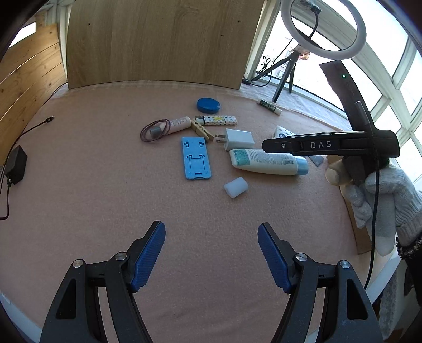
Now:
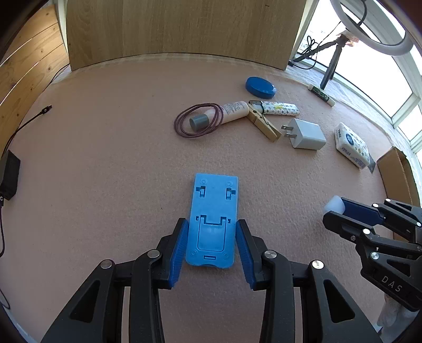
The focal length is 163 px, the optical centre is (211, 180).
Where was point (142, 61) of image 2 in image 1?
[124, 87]
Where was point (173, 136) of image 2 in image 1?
[138, 141]
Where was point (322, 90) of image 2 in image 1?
[273, 102]
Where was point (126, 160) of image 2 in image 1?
[108, 155]
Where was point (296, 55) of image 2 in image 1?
[254, 75]
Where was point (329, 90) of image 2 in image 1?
[282, 102]
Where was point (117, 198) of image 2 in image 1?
[100, 177]
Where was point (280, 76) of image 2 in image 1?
[231, 94]
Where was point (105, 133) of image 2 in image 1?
[96, 139]
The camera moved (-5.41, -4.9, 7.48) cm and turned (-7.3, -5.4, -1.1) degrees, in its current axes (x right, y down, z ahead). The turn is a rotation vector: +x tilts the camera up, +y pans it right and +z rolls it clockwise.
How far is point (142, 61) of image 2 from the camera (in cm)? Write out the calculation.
Same point in image 1: (124, 87)
Lens distortion: too large to triangulate
Depth by eye ≈ 24.1 cm
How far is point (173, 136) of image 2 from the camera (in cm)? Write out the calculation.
Same point in image 1: (138, 141)
Lens distortion: too large to triangulate
Depth by eye ≈ 16.7 cm
